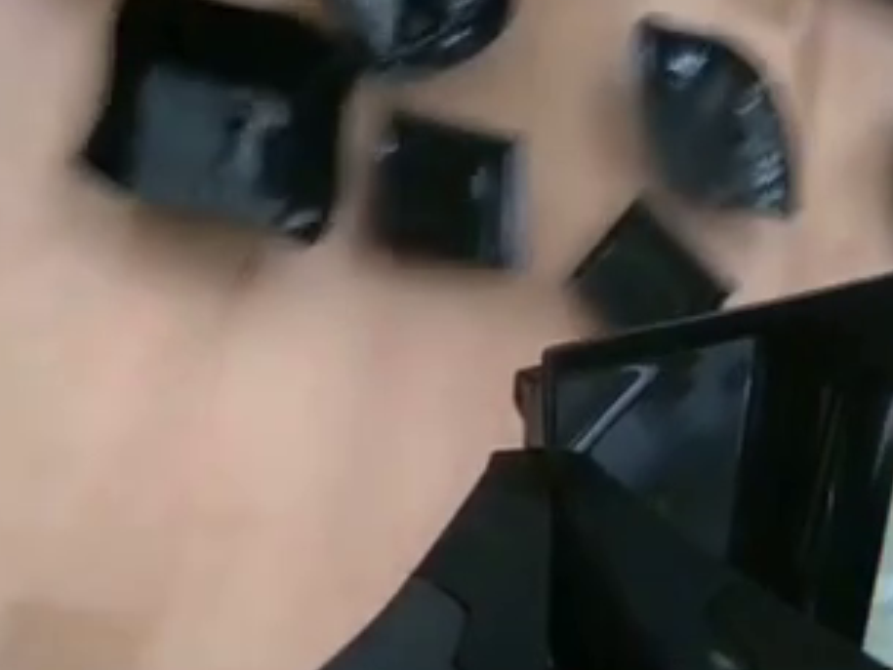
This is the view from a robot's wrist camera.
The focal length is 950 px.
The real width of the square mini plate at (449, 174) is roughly 2.4 inches.
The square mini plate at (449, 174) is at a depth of 15.1 inches.
